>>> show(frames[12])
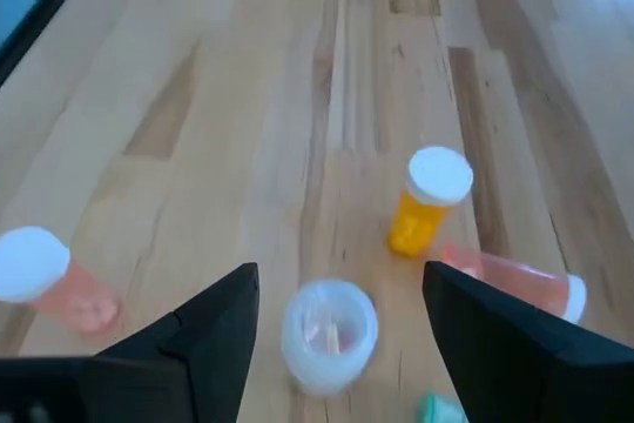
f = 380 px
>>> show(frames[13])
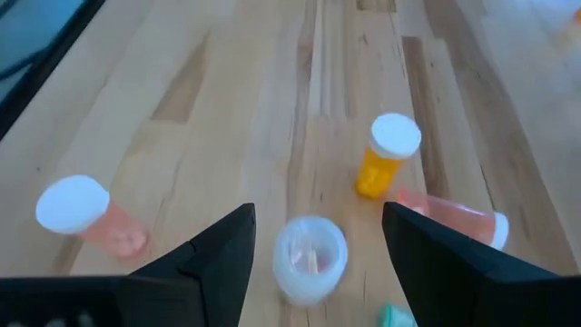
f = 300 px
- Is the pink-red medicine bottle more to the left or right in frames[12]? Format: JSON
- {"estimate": "left"}
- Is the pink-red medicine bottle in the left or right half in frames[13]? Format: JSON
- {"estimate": "left"}
